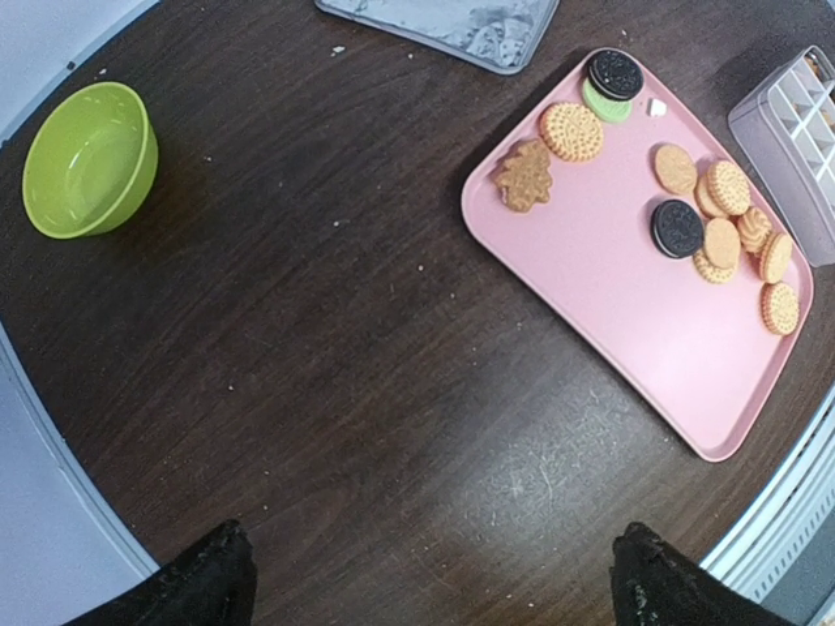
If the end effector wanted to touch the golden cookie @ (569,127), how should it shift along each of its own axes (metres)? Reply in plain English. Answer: I'd say 0.098 m right, 0.101 m up and 0.258 m forward.
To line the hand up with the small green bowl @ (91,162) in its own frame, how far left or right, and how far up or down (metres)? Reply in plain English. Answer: The in-plane displacement from the gripper axis to the small green bowl @ (91,162) amounts to 0.259 m left and 0.097 m up.
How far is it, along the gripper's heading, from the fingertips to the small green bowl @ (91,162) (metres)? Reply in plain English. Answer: 0.214 m forward.
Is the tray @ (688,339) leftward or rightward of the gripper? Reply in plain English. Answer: For the tray @ (688,339), it's right.
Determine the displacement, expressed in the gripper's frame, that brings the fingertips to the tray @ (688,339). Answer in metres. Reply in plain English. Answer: In the end effector's frame, the offset from the fingertips to the tray @ (688,339) is 0.199 m right, 0.047 m down and 0.211 m forward.
